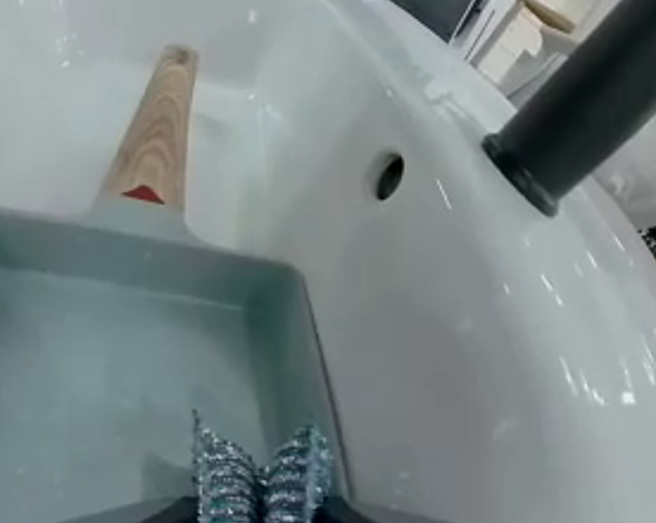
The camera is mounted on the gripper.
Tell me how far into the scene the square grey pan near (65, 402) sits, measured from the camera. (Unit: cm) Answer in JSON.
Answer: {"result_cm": 10.8}
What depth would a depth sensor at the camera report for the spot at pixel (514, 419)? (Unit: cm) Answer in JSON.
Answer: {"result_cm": 8.6}
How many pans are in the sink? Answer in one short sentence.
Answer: There is one pan in the sink.
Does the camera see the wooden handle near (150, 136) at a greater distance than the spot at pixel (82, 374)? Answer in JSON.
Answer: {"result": true}
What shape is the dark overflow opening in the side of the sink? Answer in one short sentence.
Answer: The opening is round.
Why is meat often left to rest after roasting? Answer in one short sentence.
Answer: Resting helps the meat keep its juices when it is cut.
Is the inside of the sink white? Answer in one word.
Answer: Yes
